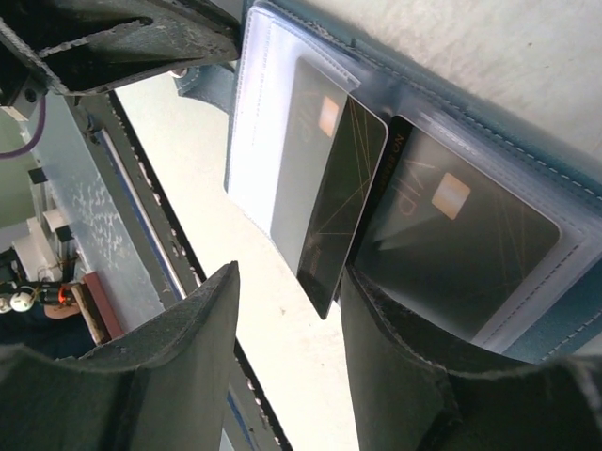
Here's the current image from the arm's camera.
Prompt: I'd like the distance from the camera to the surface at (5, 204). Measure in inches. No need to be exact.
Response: The camera is 68 in from the surface at (5, 204).

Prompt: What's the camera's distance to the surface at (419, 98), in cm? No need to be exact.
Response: Depth: 11 cm.

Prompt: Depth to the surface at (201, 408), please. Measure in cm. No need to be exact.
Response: Estimated at 8 cm.

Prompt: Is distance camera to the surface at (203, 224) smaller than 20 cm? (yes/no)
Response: No

